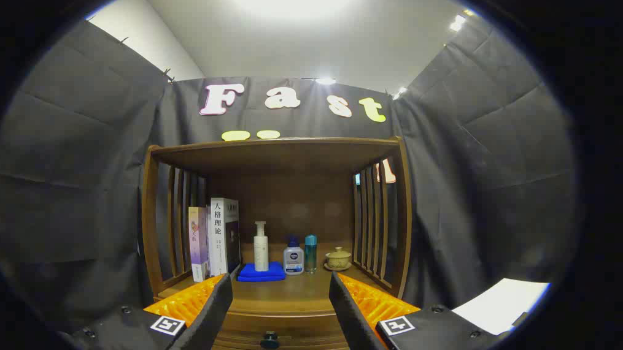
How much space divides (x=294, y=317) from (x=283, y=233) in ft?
1.181

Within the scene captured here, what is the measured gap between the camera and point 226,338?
0.219 metres

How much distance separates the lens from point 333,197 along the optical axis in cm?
63.5

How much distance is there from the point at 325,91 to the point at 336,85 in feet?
0.421

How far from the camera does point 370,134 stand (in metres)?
1.149

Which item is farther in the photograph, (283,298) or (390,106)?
(390,106)

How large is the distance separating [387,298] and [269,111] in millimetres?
1122

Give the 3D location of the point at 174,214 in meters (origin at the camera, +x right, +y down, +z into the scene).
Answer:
(-0.339, 0.106, 0.405)

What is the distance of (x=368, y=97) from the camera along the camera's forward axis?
126.9 centimetres

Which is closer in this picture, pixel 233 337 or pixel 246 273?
pixel 233 337

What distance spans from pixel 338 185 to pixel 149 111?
114.2 cm

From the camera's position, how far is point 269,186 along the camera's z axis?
0.622 metres

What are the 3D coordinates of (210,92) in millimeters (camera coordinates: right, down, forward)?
(-598, -609, 1038)

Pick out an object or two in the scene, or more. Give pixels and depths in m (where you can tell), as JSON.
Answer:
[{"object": "white pump bottle", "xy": [261, 247], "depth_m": 0.470}, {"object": "folded blue cloth", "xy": [253, 276], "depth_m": 0.387}, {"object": "bench", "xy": [287, 296], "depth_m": 0.297}, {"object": "wooden cabinet", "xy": [399, 213]}, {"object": "drawer", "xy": [281, 330]}, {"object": "lidded cup", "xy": [338, 257], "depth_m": 0.491}]

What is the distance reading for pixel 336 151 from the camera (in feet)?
1.355

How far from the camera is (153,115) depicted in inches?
34.14

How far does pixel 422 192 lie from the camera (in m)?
1.026
